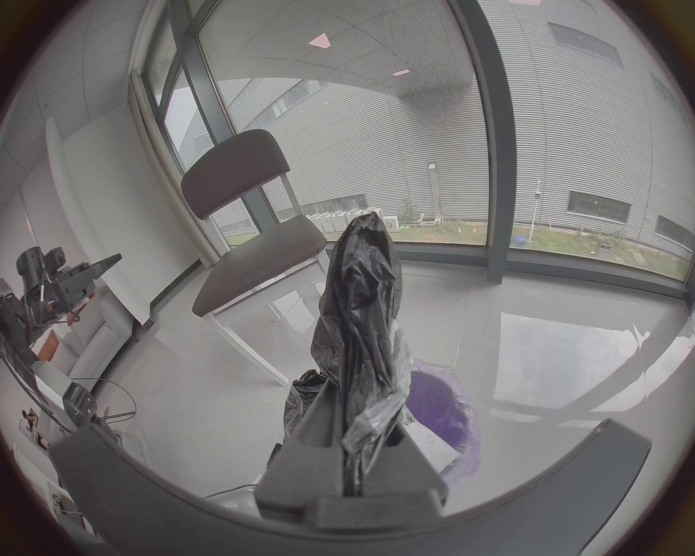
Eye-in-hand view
Operator: Can you tell if the surface at (183, 328) is closer to the camera than the surface at (411, 130)?
a. No
b. Yes
Robot: a. No
Operator: Estimate the distance that separates the surface at (184, 254) and the surface at (411, 130).
a. 50 centimetres
b. 90 centimetres
c. 160 centimetres
d. 288 centimetres
Robot: d. 288 centimetres
Operator: What's the z-distance of the surface at (473, 123) from the camera?
a. 44 centimetres
b. 86 centimetres
Robot: a. 44 centimetres
Operator: Is the surface at (322, 126) nearer the camera than the surface at (499, 384), or is it the reverse?
a. the surface at (322, 126)
b. the surface at (499, 384)
Robot: b. the surface at (499, 384)
Operator: Give an estimate of the distance between the surface at (473, 123) and the surface at (183, 328).
a. 111 centimetres
b. 206 centimetres
Robot: b. 206 centimetres
Operator: Depth check: is the surface at (260, 199) in front of the surface at (184, 254) from the camera's point of view?
a. Yes
b. No
Robot: a. Yes
Operator: Determine the distance from the surface at (322, 126) to the surface at (260, 199).
a. 20 centimetres
b. 71 centimetres
c. 37 centimetres
Robot: b. 71 centimetres
